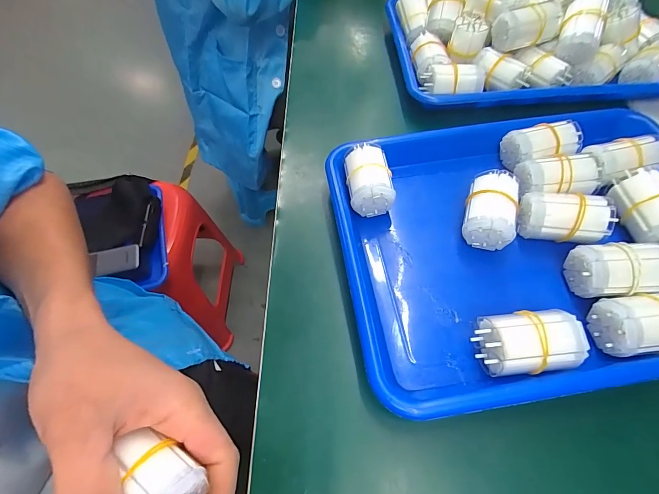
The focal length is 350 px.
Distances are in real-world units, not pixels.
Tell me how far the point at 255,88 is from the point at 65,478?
2.444 feet

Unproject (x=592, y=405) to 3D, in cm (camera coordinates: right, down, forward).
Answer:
(17.9, 10.7, 23.7)

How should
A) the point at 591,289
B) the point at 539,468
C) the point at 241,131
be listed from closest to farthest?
the point at 539,468, the point at 591,289, the point at 241,131

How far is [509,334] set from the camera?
22.3cm

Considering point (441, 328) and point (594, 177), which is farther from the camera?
point (594, 177)

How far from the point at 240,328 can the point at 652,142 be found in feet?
3.174

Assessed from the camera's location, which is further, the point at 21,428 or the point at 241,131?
the point at 241,131

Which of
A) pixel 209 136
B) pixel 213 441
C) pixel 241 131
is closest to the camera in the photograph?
pixel 213 441

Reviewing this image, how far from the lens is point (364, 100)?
0.777 m

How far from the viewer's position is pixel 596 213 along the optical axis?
0.885 feet

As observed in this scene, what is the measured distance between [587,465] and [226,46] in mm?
855

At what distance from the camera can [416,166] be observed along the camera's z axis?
0.356m

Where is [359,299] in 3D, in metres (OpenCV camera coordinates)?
(0.022, 0.039, 0.259)

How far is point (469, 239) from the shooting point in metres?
0.291

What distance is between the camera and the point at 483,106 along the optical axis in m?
0.396

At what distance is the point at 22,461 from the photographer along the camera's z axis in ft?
0.744

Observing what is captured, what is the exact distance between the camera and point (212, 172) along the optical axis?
1.401 metres

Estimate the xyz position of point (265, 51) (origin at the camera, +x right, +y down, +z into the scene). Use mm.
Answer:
(-135, -408, 729)

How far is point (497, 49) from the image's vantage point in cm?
39.0

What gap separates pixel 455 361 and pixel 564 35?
0.375 metres

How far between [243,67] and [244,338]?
27.88 inches

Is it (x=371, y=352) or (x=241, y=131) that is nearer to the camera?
(x=371, y=352)

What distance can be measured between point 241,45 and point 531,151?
0.637 m
